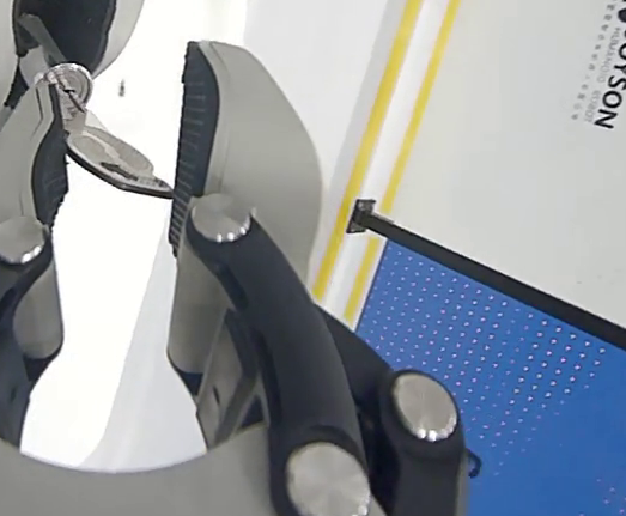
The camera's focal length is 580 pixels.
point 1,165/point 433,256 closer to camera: point 1,165
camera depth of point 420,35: 2.25 metres
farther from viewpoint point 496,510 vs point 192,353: point 496,510
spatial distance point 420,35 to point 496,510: 1.63 metres
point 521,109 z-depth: 2.23 metres
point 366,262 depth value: 2.61 metres
